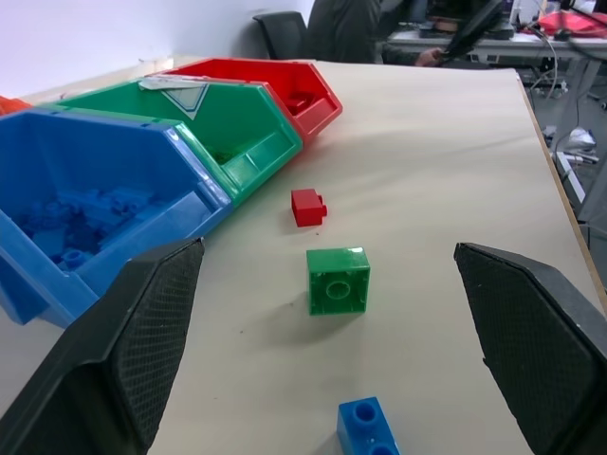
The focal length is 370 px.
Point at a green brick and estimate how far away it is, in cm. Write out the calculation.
Position in the image: (338, 284)
Opposite edges: (337, 248), (340, 313)
Apparent span = √((340 - 337)² + (313 - 248)²) = 65 px
Physical span ≈ 3.6 cm
Distance = focal length · physical span / apparent span = 370 · 3.6 / 65 = 20.5 cm
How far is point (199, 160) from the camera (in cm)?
25.4
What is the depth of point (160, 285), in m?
0.072
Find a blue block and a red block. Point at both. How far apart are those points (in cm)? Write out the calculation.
Blue block: at (363, 430), depth ≈ 13.6 cm
Red block: at (308, 208), depth ≈ 28.1 cm
Offset across the image ≈ 9.3 cm
Depth offset = 28.1 - 13.6 = 14.5 cm
Straight-line distance = √(offset across the image² + depth offset²) = √(9.3² + 14.5²) = 17.2 cm
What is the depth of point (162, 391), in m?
0.072
